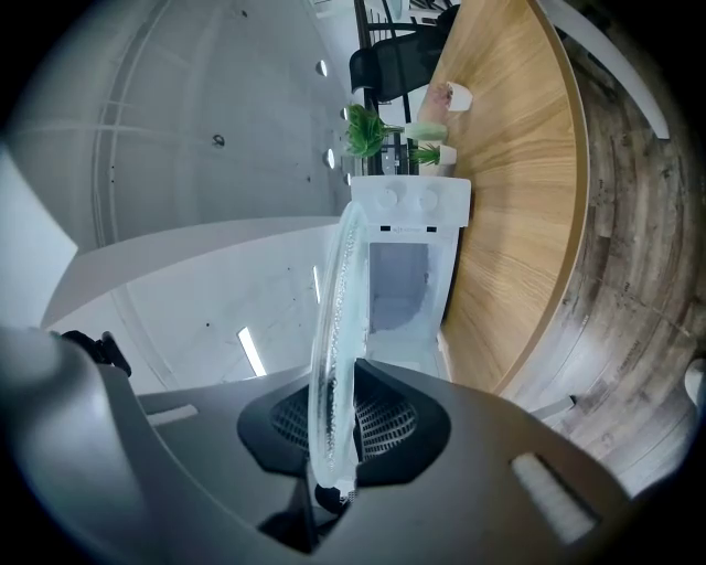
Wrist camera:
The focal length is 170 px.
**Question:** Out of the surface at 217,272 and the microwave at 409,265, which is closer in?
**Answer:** microwave at 409,265

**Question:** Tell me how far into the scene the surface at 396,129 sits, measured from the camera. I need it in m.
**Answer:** 0.360

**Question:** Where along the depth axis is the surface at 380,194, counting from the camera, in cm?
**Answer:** 29.1

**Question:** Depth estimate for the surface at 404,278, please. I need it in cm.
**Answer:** 65.9

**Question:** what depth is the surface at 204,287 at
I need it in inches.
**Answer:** 80.4

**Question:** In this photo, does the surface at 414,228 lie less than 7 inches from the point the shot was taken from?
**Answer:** No.

